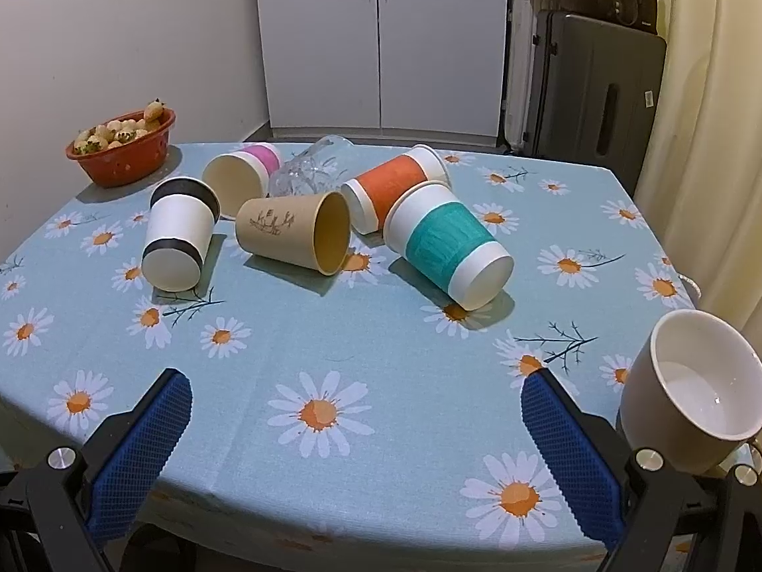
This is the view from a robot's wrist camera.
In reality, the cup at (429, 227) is 5.9 centimeters wide.
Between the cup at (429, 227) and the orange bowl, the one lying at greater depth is the orange bowl.
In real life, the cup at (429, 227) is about 10.7 centimeters long.
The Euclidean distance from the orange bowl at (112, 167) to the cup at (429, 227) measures 45.4 centimeters.
